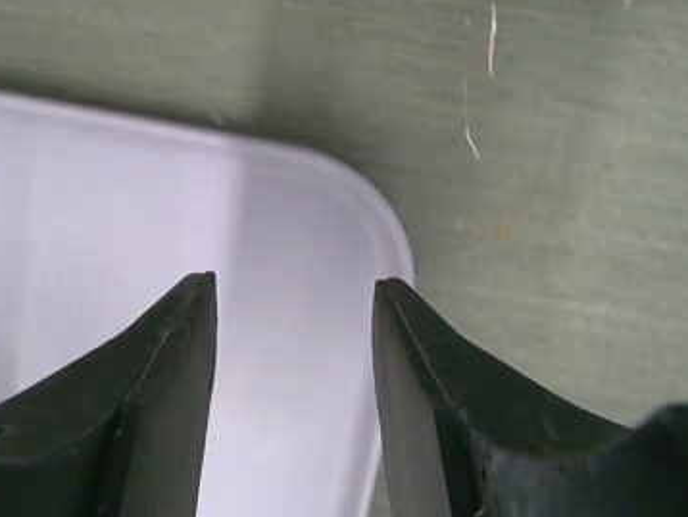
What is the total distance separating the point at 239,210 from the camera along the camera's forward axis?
20.4 centimetres

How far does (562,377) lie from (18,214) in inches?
6.22

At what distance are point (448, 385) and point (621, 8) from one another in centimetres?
13.5

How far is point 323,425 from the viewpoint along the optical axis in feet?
0.720

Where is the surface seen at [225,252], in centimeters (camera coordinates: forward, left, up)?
(20.7, 3.3, 0.2)

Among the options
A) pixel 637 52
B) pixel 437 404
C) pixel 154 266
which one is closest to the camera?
pixel 437 404

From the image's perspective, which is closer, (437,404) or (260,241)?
(437,404)

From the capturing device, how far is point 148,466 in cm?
8.4

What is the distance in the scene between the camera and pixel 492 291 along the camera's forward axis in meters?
0.208

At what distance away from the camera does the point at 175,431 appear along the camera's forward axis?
102 millimetres

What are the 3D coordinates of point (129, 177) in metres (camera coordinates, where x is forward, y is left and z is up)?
(0.203, 0.059, 0.022)

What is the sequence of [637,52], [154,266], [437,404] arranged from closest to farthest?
[437,404] < [637,52] < [154,266]

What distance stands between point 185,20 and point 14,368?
0.113 metres

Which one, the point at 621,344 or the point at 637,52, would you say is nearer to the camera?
the point at 637,52

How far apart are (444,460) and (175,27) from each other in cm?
15.2

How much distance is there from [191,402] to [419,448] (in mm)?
41

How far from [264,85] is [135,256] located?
60 millimetres

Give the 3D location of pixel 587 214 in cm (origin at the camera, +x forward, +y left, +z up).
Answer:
(20.1, -6.3, 1.2)

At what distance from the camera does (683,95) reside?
0.191 metres

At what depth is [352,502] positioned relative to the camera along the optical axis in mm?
223

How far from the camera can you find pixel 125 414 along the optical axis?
0.081m

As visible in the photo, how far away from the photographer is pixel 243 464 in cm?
22.4
